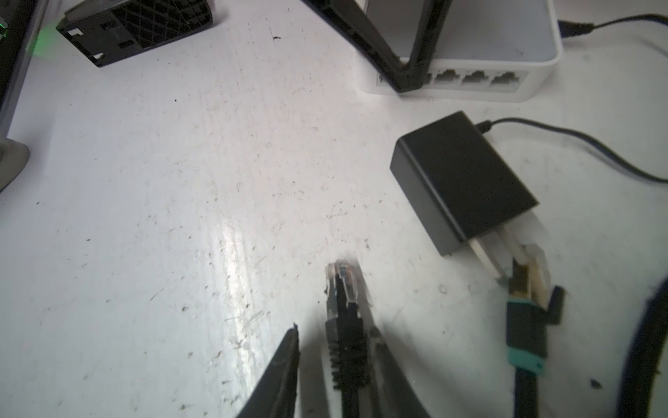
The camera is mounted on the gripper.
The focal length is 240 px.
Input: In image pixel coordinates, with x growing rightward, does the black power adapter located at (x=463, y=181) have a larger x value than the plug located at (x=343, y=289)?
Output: yes
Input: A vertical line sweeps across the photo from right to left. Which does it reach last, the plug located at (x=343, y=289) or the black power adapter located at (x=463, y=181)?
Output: the plug
